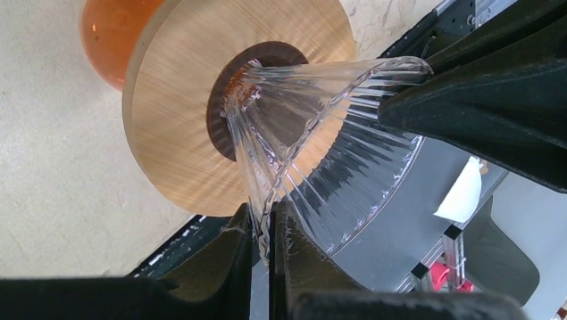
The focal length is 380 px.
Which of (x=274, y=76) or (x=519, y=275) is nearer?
(x=274, y=76)

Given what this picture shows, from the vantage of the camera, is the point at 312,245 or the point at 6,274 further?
the point at 6,274

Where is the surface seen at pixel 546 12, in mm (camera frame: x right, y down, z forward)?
(78, -44, 110)

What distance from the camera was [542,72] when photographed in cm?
10.5

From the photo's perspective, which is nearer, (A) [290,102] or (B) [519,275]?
(A) [290,102]

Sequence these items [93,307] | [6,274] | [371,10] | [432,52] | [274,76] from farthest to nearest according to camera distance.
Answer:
1. [432,52]
2. [371,10]
3. [6,274]
4. [274,76]
5. [93,307]

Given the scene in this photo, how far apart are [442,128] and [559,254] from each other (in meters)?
2.621

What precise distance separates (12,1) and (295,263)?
23.0 centimetres

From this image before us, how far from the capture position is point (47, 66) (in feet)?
0.784

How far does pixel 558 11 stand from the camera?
0.354 ft

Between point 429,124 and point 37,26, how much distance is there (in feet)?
0.745

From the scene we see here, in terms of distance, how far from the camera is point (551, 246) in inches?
88.25

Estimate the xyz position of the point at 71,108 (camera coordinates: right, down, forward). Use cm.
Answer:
(-14.2, -3.5, 25.8)

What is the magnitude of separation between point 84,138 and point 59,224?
2.78 inches

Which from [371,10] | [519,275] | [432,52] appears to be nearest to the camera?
[371,10]

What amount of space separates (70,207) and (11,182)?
0.045 metres

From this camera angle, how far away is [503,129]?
0.456ft

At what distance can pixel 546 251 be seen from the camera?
2235 millimetres

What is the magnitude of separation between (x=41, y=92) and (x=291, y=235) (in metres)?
0.216

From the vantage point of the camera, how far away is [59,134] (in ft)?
0.857

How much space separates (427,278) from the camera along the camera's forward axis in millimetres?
781

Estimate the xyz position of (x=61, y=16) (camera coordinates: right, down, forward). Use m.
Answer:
(-0.135, -0.088, 0.231)

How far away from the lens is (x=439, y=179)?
2.194 feet
